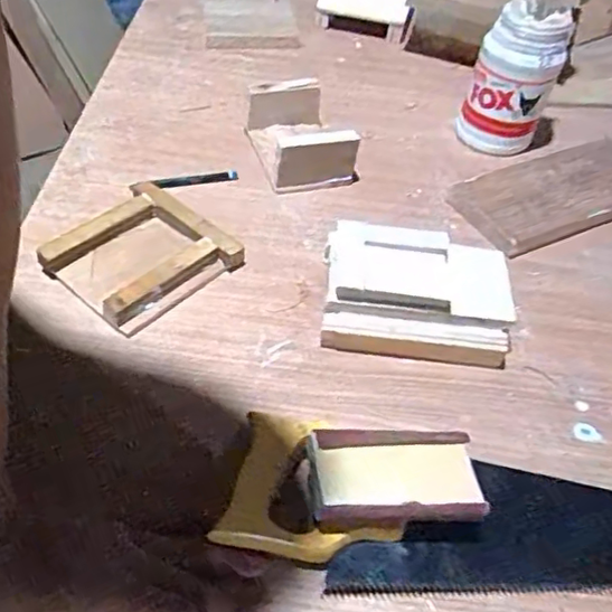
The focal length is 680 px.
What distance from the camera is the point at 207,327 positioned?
53.1 cm

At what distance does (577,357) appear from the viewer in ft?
1.81

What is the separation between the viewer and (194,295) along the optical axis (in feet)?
1.80

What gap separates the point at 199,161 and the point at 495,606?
0.47m

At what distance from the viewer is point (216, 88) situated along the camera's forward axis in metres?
0.76

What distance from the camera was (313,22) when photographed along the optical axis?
876 mm

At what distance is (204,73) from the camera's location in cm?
78.5

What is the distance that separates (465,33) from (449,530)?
23.99 inches

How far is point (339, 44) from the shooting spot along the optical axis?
868 mm

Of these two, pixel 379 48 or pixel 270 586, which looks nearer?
pixel 270 586

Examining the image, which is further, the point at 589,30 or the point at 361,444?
the point at 589,30

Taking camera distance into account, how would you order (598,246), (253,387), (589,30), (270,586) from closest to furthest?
(270,586)
(253,387)
(598,246)
(589,30)

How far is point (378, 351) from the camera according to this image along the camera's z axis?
528mm

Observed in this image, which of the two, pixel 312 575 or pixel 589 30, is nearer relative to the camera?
pixel 312 575

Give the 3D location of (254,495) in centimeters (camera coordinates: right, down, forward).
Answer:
(-3.2, 11.6, 40.6)

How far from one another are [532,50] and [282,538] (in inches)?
19.88

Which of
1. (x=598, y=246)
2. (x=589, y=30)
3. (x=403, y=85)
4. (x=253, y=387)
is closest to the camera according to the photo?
(x=253, y=387)

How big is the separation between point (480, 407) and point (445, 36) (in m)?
0.51

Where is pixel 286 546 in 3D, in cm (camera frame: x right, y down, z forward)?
(-1.2, 14.2, 39.2)

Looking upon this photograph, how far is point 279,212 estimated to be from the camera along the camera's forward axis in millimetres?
634

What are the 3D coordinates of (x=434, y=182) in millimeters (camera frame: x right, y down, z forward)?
(121, -117, 674)

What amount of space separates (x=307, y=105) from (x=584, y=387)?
1.214ft

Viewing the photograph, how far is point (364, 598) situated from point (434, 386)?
0.18 m
